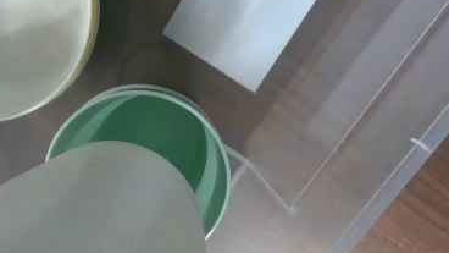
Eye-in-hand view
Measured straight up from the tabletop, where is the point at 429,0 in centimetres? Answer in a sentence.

Its height is 0.0 cm.

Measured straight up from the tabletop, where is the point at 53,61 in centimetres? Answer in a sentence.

Its height is 3.4 cm.

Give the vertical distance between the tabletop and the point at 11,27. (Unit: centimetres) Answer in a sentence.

Its height is 2.4 cm.

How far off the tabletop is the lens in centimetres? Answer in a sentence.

The camera is at 26.9 cm.

